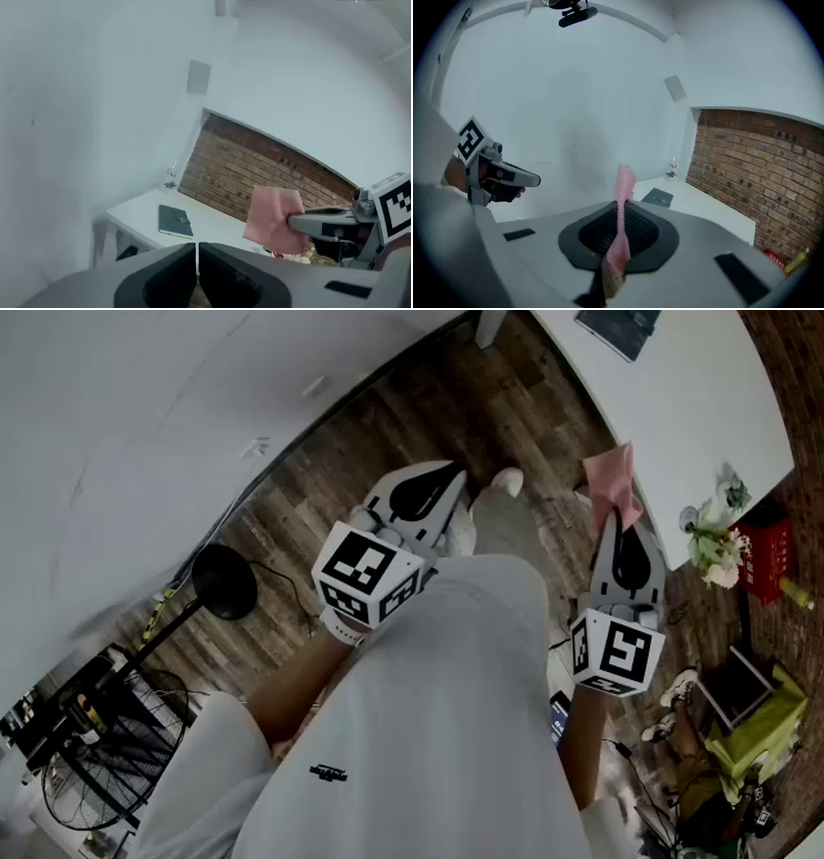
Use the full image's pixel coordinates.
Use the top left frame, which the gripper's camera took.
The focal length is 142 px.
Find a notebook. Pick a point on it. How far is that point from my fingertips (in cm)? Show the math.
Where the fingertips would meet: at (207, 240), depth ~ 11.0 cm
Notebook: at (175, 222), depth ~ 59.1 cm
Forward = object depth - fingertip depth = 59.1 - 11.0 = 48.1 cm
Right of the fingertips ~ -10.4 cm
Down from the fingertips ~ 15.3 cm
Straight-line distance = sqrt(forward**2 + right**2 + down**2) = sqrt(48.1**2 + (-10.4)**2 + 15.3**2) = 51.5 cm
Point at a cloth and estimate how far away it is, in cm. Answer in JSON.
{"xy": [272, 218], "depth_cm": 21.1}
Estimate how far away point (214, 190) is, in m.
1.196
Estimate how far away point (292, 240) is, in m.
0.195
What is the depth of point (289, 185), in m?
1.116
